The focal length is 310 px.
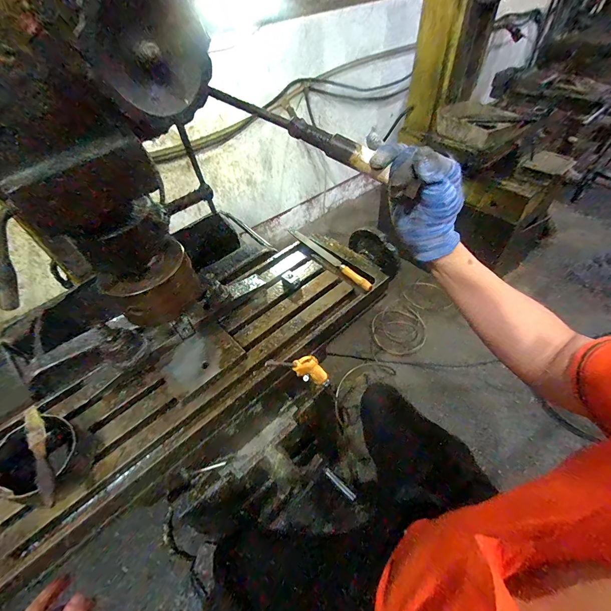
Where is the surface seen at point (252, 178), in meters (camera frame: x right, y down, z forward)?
(-0.307, -0.740, 1.775)

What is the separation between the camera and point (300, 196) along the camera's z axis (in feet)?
6.786

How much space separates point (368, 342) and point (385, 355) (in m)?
0.106

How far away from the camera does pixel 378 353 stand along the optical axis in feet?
5.119

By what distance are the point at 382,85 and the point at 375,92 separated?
5.6 centimetres

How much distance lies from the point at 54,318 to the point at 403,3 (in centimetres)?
234.3

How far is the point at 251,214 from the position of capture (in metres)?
1.994

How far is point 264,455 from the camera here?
0.595 metres

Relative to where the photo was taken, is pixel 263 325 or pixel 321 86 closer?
pixel 263 325

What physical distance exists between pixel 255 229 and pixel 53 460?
1.804 metres

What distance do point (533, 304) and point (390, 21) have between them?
2176 millimetres

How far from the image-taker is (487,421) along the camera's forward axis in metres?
1.289

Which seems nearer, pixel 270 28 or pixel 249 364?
pixel 249 364

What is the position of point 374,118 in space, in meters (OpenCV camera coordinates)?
(0.507, -1.363, 2.234)

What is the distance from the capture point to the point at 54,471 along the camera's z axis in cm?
39.5

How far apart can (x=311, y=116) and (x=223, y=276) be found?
167.7cm

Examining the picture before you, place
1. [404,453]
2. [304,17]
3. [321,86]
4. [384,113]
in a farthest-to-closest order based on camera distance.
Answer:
1. [384,113]
2. [321,86]
3. [304,17]
4. [404,453]

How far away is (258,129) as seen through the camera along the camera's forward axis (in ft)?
5.233

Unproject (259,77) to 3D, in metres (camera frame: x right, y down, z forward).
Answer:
(-0.281, -1.379, 1.851)

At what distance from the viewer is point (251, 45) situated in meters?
1.719

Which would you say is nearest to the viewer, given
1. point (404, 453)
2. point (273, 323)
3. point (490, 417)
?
point (273, 323)

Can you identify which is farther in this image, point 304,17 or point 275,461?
point 304,17

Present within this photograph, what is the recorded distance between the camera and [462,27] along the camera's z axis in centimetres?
118.4
